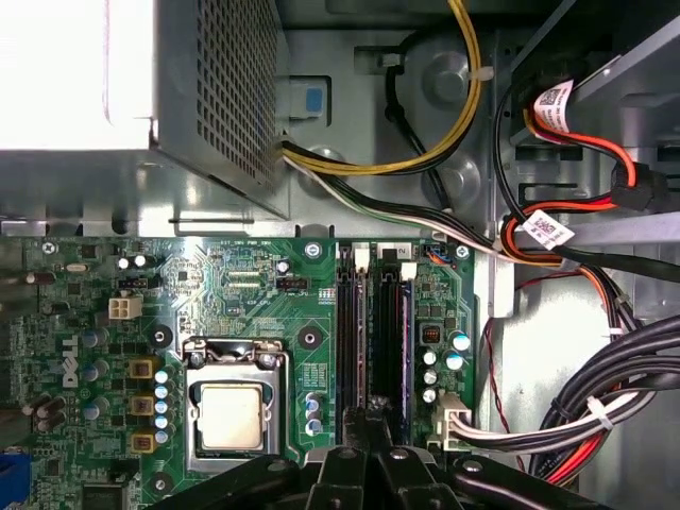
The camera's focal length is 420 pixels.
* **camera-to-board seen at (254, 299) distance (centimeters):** 20.8
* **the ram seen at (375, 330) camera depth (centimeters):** 19.8
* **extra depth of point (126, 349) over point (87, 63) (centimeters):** 14.2
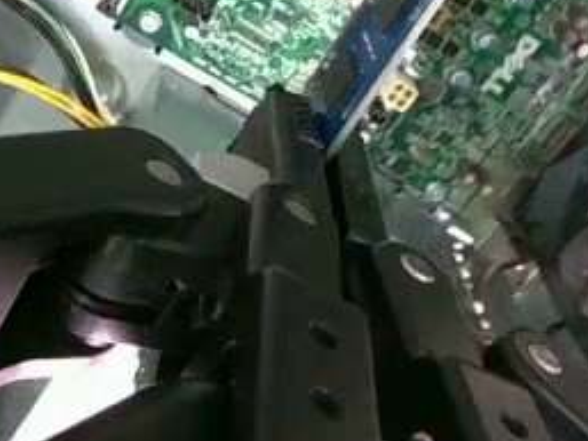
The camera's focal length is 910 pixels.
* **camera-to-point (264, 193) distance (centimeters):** 12.3
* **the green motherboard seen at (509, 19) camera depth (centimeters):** 33.6
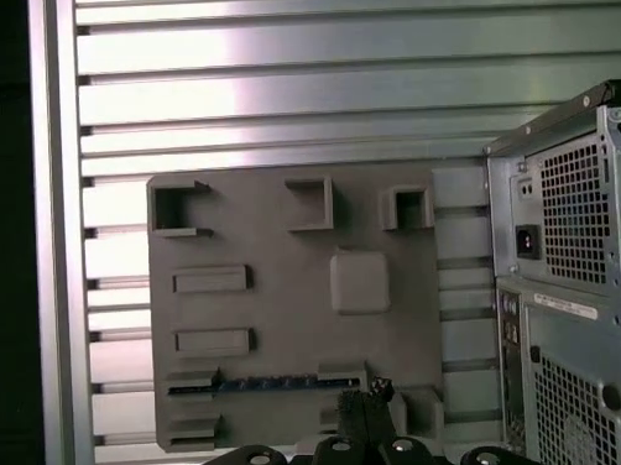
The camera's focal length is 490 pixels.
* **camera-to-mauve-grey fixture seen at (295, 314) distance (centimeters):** 37.2
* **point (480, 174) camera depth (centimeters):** 37.6
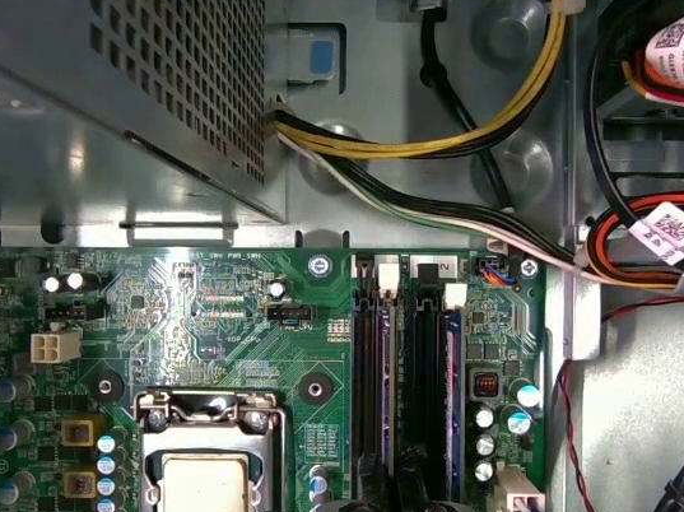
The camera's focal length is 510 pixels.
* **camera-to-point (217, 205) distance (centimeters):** 13.4
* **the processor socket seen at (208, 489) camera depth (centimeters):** 17.1
